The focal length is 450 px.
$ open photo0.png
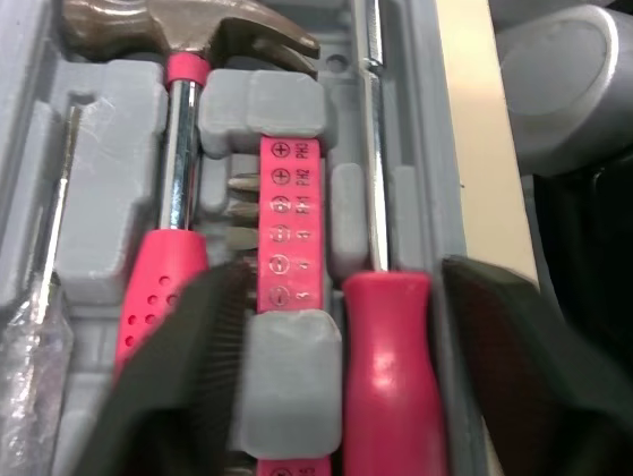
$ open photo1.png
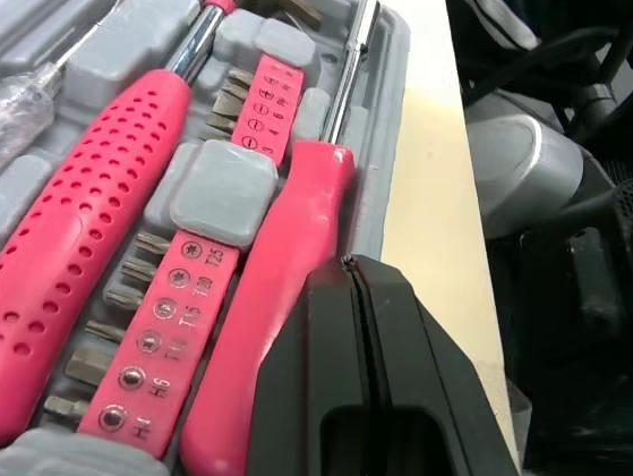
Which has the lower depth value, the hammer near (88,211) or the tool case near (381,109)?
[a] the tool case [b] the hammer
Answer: b
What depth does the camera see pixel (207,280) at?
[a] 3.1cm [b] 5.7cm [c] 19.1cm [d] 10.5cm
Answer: d
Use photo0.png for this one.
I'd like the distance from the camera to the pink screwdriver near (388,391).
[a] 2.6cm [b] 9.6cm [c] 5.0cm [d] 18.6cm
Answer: b
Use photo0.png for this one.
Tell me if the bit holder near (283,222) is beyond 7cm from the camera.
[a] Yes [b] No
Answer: a
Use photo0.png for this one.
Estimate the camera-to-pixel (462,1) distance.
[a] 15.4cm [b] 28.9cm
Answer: a
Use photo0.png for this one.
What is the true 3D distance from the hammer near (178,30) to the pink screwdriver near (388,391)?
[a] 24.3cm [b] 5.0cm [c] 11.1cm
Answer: c
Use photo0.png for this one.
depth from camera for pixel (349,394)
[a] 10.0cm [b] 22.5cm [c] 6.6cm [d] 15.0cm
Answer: a
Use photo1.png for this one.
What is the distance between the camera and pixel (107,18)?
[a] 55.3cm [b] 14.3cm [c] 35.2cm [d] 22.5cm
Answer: b
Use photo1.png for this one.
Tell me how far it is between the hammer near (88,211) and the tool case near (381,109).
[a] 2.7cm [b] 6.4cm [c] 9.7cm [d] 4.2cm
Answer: c
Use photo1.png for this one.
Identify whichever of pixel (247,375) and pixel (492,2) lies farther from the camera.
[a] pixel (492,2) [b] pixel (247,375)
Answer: a
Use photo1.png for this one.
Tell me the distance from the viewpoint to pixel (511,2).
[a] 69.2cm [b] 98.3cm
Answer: a
